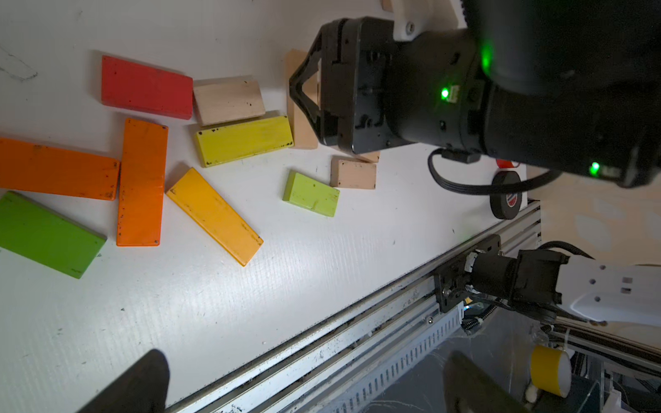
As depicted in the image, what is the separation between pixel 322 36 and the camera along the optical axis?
16.5cm

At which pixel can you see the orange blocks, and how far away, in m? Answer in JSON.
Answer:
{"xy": [21, 162], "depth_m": 0.156}

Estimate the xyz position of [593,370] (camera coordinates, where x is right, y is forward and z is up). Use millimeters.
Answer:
(786, 913, -465)

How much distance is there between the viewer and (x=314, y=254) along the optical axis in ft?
1.017

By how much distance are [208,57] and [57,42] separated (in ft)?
0.332

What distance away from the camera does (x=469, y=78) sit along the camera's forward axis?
13.7 centimetres

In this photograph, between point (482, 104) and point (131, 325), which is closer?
point (482, 104)

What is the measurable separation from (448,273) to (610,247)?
1.357 feet

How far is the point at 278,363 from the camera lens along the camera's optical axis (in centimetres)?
28.9

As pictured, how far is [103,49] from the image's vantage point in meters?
0.189

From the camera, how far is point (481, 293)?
480 millimetres

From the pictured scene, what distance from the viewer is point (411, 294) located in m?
0.414

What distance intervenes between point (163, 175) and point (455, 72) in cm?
20.3

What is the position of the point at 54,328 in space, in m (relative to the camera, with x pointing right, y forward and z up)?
(-0.196, 0.178, -0.081)

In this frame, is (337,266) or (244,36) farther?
(337,266)

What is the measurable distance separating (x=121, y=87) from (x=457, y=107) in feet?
0.716

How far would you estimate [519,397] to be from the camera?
2.146 feet

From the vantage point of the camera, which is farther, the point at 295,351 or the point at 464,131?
the point at 295,351
